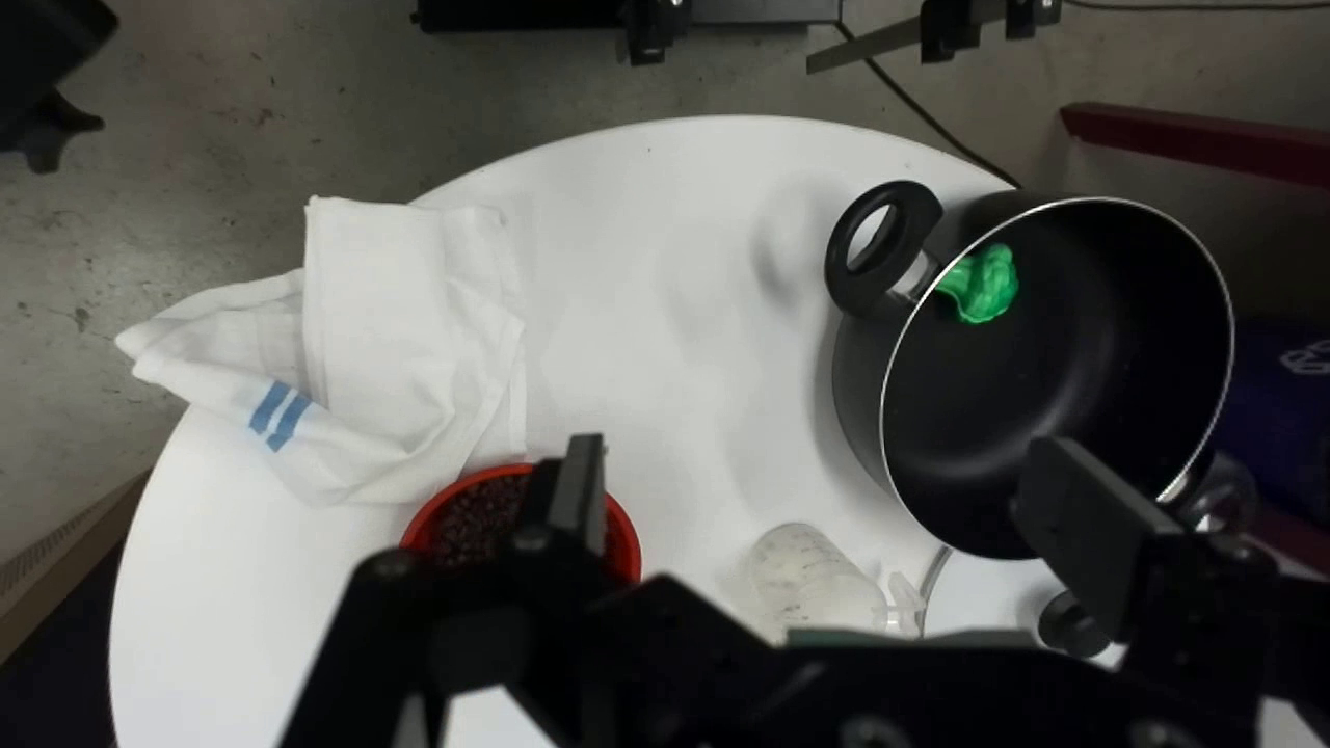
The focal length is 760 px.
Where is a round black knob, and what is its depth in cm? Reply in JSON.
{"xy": [1073, 635], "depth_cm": 63.7}
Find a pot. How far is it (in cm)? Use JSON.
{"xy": [1096, 365], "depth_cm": 60.3}
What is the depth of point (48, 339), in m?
1.384
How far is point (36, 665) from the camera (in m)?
0.923
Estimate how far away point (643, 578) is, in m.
0.603
